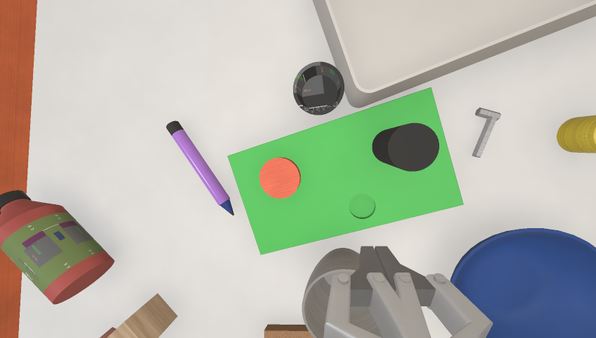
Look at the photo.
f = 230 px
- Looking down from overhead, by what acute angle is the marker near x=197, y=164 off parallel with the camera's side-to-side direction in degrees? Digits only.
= 56
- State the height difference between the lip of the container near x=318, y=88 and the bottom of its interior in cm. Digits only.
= 2.4
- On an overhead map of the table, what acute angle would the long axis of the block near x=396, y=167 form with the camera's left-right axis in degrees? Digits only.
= 18
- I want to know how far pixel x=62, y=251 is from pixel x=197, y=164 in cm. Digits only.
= 18.7
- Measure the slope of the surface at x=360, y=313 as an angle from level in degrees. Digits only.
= 78
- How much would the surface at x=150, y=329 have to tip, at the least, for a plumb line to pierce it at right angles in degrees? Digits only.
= 90
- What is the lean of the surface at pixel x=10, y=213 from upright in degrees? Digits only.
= 40
